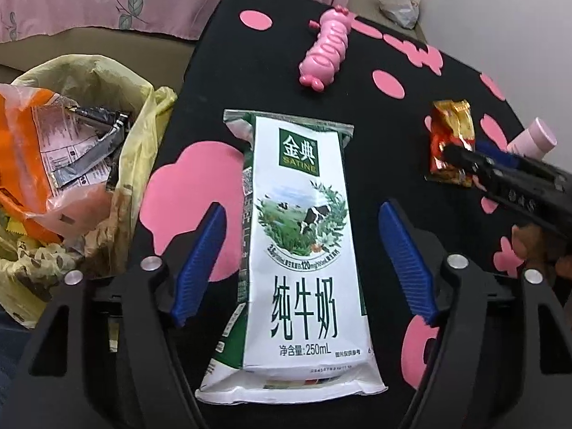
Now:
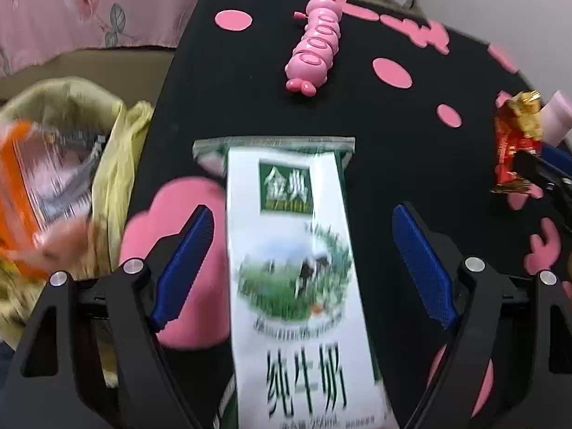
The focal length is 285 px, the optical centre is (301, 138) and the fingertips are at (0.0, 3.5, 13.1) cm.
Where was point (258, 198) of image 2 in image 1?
[277, 154]
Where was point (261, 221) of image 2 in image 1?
[278, 171]
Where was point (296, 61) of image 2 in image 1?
[309, 61]
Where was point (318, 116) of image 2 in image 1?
[323, 108]
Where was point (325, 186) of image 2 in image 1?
[329, 156]
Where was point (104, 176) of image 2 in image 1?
[131, 149]
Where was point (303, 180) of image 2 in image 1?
[312, 148]
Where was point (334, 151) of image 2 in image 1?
[337, 132]
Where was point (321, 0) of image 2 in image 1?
[334, 13]
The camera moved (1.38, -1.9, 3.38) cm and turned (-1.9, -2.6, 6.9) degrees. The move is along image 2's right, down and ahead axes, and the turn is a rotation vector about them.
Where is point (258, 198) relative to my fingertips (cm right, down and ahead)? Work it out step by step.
Same point in image 1: (277, 154)
Lens distortion: small
Without the rotation = (277, 154) rotated by (1.9, 2.6, -6.9) degrees = (291, 147)
Shift in y = 147 - 198 = -51 px
Pixels from centre = 147 - 138 = 9 px
Depth = (focal length · move down - pixels from centre · move ahead) / shift = (285 · (-1.9) - 9 · 3.38) / (-51) = (-541.5 - 30.42) / (-51) = -571.92 / (-51) = 11.2 cm
Right of the camera = (x - centre x) · depth / focal length = (258 - 301) · 11.2 / 285 = -1.7 cm
Down from the camera = (y - centre y) · depth / focal length = (198 - 138) · 11.2 / 285 = 2.4 cm
From the fingertips = (right, down, depth) - fingertips = (-1.7, 2.4, 11.2) - (0.0, 3.5, 13.1) = (-1.7, -1.1, -1.9) cm
Between the fingers? maybe
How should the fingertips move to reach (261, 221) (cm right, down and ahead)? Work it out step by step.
Same point in image 1: (278, 171)
Lens distortion: small
Without the rotation = (278, 171) rotated by (1.9, 2.6, -6.9) degrees = (295, 163)
Shift in y = 163 - 221 = -58 px
Pixels from centre = 163 - 138 = 25 px
Depth = (focal length · move down - pixels from centre · move ahead) / shift = (285 · (-1.9) - 25 · 3.38) / (-58) = (-541.5 - 84.5) / (-58) = -626 / (-58) = 10.8 cm
Right of the camera ≈ -1.6 cm
Down from the camera ≈ 3.3 cm
From the fingertips = (right, down, depth) - fingertips = (-1.6, 3.3, 10.8) - (0.0, 3.5, 13.1) = (-1.6, -0.2, -2.3) cm
Between the fingers? yes
